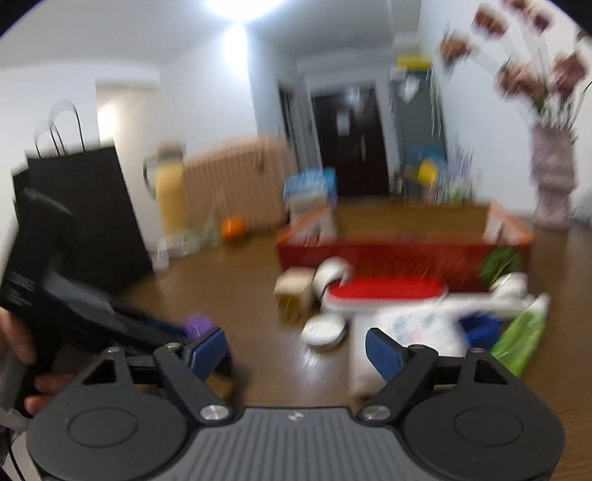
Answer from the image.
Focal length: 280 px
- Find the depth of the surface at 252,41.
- 2.422 m
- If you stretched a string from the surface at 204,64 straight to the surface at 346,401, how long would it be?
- 3.595 m
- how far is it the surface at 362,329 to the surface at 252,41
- 3.574 m
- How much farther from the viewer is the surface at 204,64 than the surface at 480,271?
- 2.216 m
